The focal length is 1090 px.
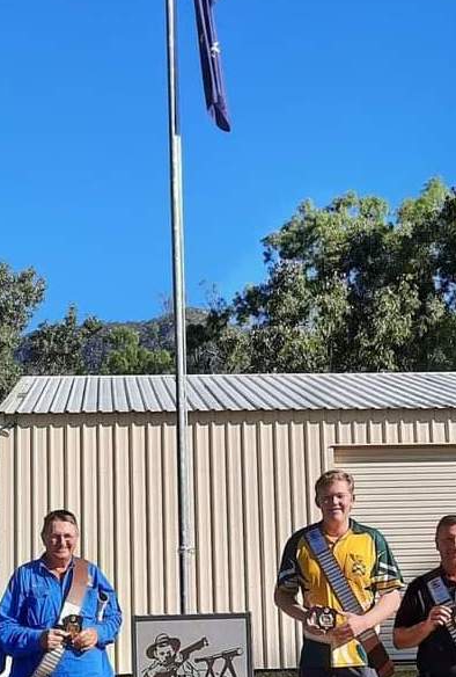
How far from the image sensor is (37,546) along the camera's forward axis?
1322 centimetres

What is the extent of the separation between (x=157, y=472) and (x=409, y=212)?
23973mm

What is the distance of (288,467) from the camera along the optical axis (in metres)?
13.9

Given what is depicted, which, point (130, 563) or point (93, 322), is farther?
point (93, 322)

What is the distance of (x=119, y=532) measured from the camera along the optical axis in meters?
13.5

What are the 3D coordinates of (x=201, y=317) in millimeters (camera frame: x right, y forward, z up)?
(-962, 40113, 774)

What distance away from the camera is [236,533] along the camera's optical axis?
44.7 ft

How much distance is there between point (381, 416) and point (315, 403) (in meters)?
0.87

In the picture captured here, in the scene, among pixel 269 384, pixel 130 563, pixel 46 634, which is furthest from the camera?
pixel 269 384

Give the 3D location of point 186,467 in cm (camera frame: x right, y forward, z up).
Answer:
(-24, 637, -76)

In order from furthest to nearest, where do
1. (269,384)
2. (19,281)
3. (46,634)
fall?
(19,281) → (269,384) → (46,634)

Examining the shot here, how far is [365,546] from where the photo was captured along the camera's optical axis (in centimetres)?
523

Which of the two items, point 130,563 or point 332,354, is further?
point 332,354

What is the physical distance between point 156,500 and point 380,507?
298cm

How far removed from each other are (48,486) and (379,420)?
14.2ft

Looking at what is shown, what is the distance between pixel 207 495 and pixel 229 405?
1212 millimetres

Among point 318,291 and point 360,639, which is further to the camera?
point 318,291

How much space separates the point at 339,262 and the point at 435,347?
393 centimetres

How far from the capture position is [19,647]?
196 inches

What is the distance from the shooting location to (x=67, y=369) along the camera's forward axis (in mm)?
44186

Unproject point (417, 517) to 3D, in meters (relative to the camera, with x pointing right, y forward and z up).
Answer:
(2.48, 14.35, -2.35)

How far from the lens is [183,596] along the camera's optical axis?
5906 millimetres

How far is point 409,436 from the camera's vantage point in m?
14.2
